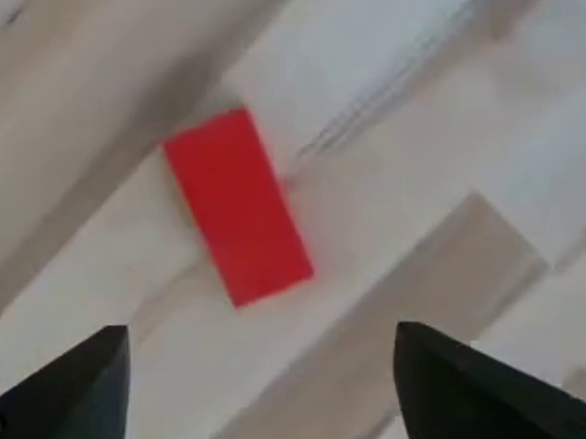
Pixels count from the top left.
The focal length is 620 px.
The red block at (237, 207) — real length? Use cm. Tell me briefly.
Maybe 6.1 cm.

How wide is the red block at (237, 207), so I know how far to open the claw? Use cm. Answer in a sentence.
I'd estimate 3.1 cm.

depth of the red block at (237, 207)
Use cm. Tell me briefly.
Close to 20.2 cm.

